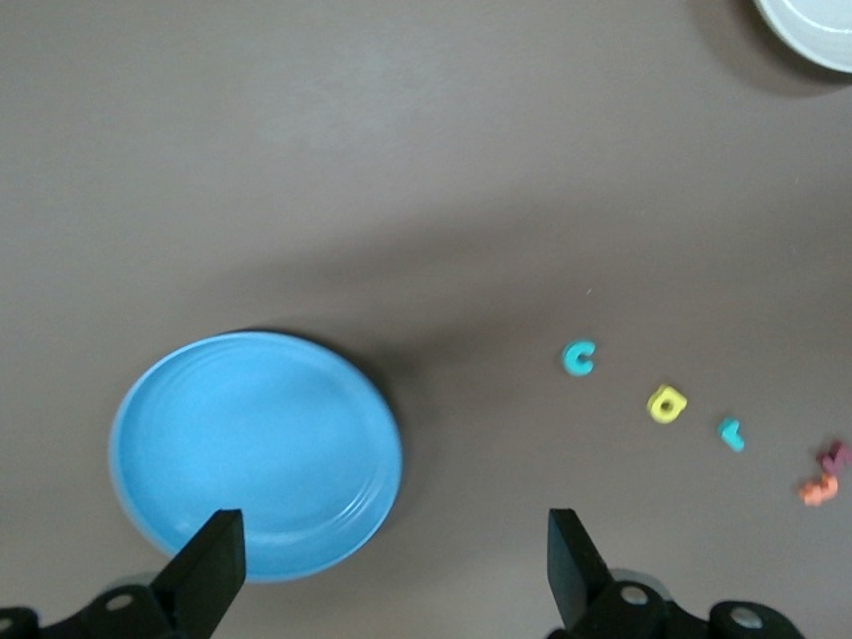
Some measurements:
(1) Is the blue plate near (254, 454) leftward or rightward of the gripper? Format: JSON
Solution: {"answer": "left"}
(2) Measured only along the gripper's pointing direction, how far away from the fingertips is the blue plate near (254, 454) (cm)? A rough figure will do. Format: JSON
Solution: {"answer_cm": 21}
